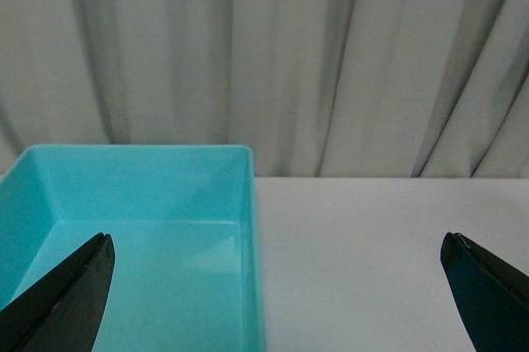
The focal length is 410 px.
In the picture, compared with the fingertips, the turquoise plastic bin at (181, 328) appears lower.
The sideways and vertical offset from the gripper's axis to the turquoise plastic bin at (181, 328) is 5.7 cm to the left and 25.4 cm down.
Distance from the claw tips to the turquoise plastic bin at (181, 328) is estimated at 30.6 cm.
